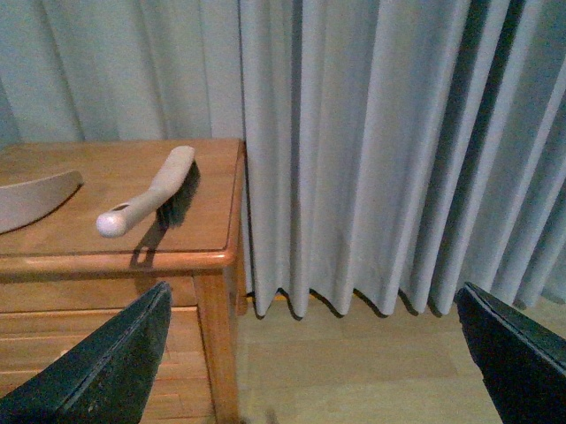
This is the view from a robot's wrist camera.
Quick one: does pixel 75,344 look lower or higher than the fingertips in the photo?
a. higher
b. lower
b.
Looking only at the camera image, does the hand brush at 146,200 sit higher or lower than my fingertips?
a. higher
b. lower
a.
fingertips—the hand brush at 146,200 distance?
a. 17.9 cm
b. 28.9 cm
b.
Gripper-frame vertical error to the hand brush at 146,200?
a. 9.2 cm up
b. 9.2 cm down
b.
